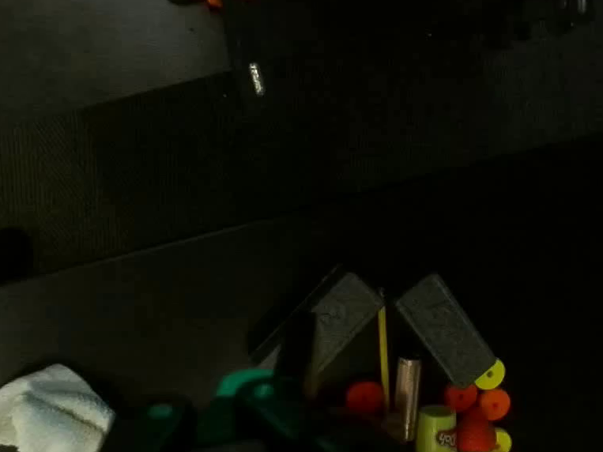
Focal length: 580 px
**How far into the scene is the spot at pixel (44, 397), counting from the camera?**
49.3 cm

**Tell me the distance from the viewpoint to the spot at pixel (224, 301).**
51.0 cm

**Estimate the distance between the camera and the spot at pixel (480, 420).**
53.2 cm

